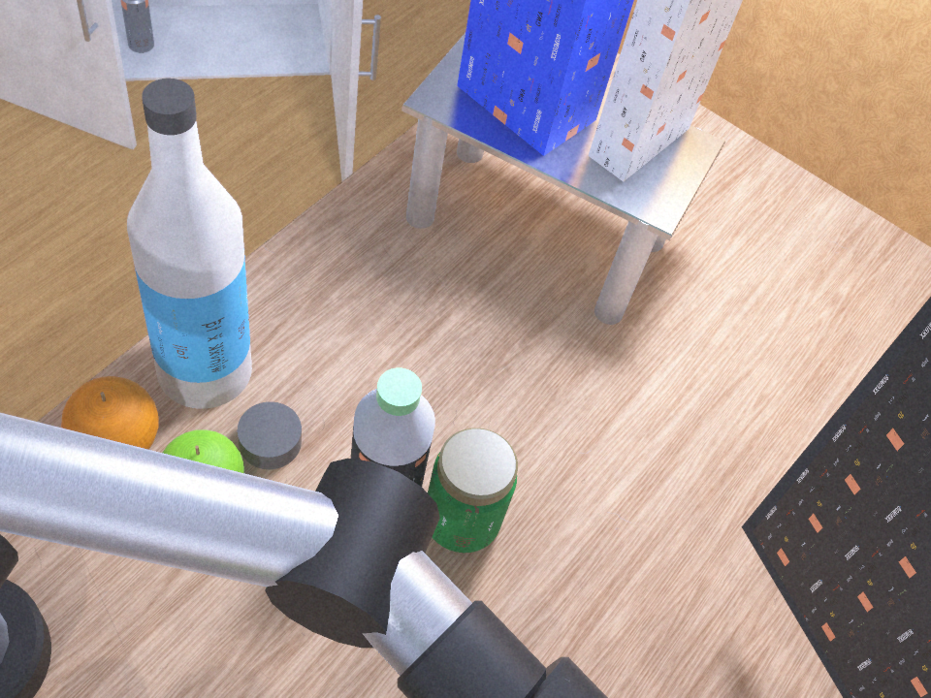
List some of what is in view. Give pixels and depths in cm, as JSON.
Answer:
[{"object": "cap", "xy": [270, 435], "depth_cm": 83.7}, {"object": "jar", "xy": [472, 489], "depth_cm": 75.0}]

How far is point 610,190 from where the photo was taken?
2.835 ft

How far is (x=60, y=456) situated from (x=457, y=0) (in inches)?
83.61

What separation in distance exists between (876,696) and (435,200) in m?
0.540

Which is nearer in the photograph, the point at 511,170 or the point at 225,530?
the point at 225,530

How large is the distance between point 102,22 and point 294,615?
4.967 feet

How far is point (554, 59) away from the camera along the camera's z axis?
2.634 ft

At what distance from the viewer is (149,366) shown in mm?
881

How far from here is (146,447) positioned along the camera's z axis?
31.84 inches

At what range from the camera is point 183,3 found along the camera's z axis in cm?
235.2

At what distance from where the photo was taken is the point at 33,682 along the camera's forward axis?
2.343 feet

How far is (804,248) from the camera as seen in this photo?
1045 mm

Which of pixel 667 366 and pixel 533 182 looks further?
pixel 533 182

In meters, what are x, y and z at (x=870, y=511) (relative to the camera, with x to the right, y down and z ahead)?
(0.237, 0.095, 0.636)

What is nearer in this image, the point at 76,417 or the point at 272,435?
the point at 76,417

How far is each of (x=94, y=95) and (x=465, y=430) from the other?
153.4 centimetres

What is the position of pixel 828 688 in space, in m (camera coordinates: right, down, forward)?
(0.270, 0.252, 0.805)

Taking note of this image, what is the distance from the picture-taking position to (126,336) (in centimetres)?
188.9
